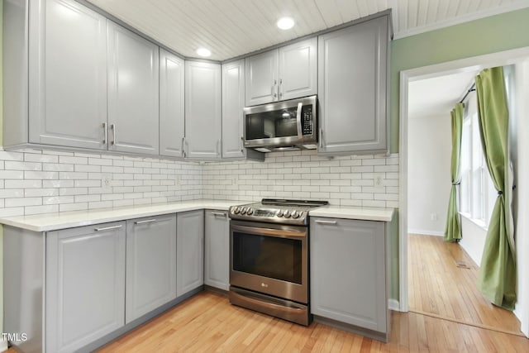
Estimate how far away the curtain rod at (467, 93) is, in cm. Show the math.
Edge pixels: (475, 83), (459, 102)
True size: about 37.7 cm
Size in the image = sqrt((475 - 459)^2 + (102 - 83)^2) = 25 px
Focal length: about 260 px
Distance from the camera = focal length * true size / size in the image = 260 * 37.7 / 25 = 392.1 cm
